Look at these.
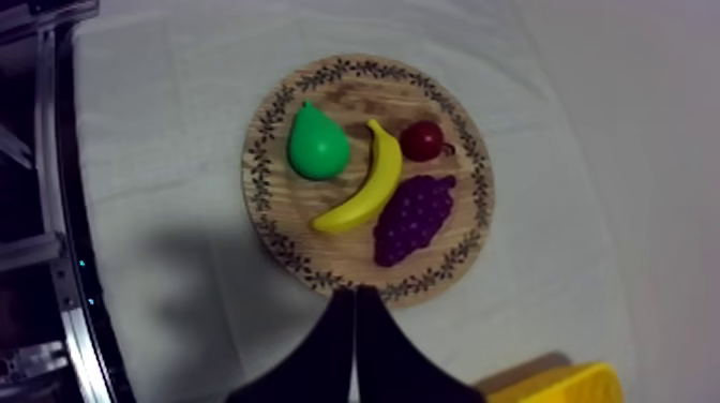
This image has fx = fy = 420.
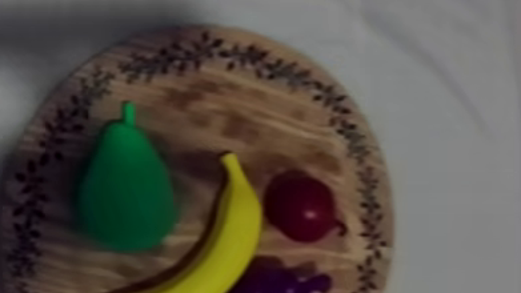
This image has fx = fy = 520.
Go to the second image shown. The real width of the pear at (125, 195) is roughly 57 mm.
